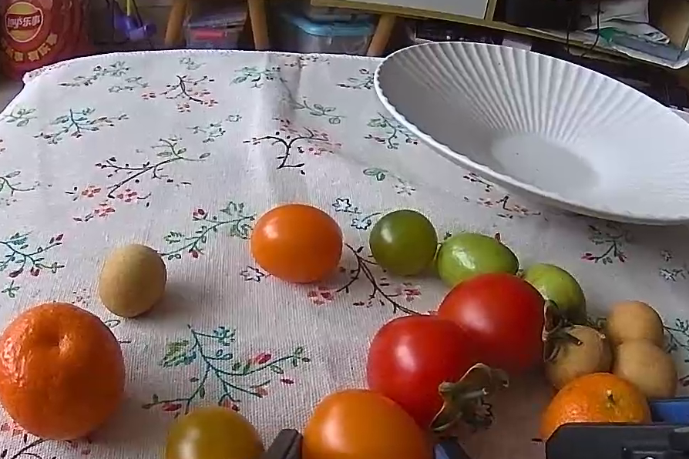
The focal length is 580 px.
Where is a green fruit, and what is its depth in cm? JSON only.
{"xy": [467, 255], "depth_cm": 22.2}
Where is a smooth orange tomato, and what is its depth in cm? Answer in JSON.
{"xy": [296, 241], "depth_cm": 21.3}
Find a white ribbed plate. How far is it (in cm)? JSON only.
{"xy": [561, 133], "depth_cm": 34.2}
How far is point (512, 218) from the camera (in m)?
0.273
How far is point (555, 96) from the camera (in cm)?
35.5
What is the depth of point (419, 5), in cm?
108.3
